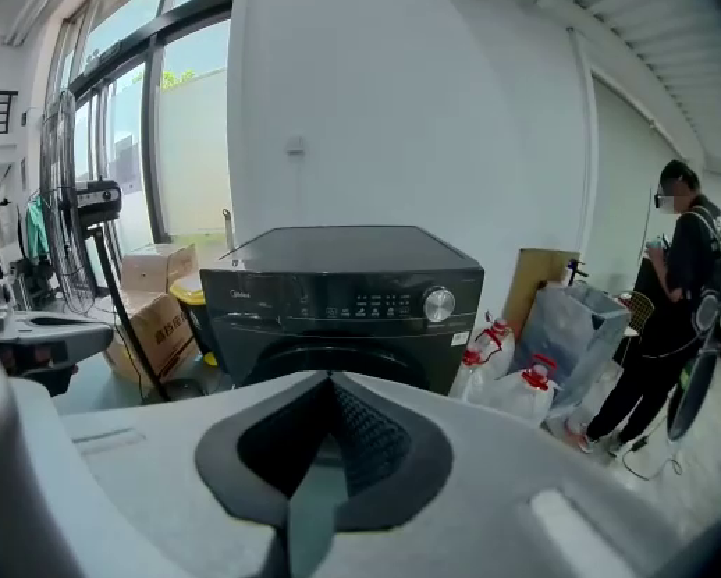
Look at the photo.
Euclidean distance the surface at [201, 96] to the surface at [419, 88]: 1448 millimetres
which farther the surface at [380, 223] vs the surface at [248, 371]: the surface at [380, 223]
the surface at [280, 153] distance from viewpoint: 882 millimetres
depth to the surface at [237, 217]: 998 millimetres
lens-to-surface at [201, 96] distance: 861 millimetres
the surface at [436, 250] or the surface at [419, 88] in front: the surface at [436, 250]
